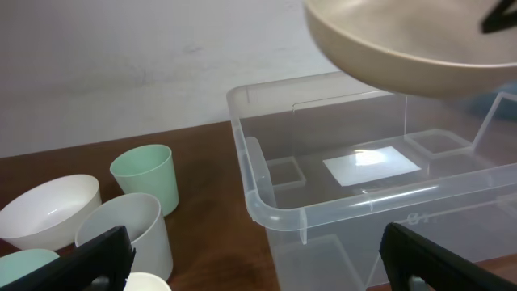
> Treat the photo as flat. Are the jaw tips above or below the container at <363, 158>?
Below
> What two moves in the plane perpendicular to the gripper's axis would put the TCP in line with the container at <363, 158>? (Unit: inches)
Right: 6.6 inches, then down: 5.2 inches
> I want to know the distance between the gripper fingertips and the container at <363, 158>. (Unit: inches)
14.6 inches
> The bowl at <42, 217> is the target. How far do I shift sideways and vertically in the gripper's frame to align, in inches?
Left: 12.3 inches, then down: 7.2 inches
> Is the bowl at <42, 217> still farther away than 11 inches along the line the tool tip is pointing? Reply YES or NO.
NO
